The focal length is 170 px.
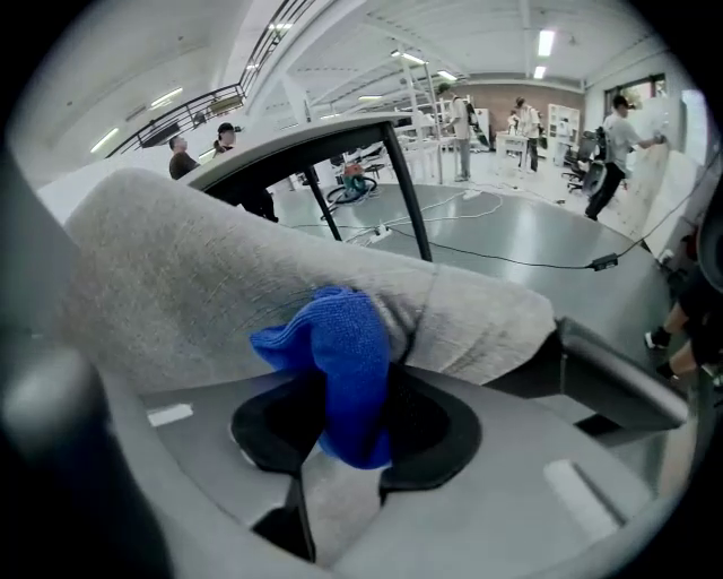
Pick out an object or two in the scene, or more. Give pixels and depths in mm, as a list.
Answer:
- blue cloth (340, 351): 78 mm

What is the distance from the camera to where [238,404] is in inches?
1.77

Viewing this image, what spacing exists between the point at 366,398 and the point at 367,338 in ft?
0.106

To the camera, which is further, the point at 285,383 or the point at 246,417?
the point at 285,383

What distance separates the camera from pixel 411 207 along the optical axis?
0.540m

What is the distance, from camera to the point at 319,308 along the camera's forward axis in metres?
0.080

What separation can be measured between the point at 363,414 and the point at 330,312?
2.27 inches

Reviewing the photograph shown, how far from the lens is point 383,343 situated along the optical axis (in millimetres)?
80

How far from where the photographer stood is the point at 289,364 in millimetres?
96

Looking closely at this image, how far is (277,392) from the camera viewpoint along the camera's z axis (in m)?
0.057

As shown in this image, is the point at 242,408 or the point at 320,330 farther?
the point at 320,330

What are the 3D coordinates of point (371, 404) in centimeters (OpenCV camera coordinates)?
(0.5, 6.2, 7.7)

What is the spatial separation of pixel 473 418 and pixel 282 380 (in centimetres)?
7.5

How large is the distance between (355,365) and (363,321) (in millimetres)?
22

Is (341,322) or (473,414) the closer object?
(473,414)

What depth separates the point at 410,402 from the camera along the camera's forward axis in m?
0.066

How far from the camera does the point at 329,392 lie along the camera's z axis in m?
0.079

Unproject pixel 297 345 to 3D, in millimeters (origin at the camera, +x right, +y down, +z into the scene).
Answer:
(-37, 35, 93)
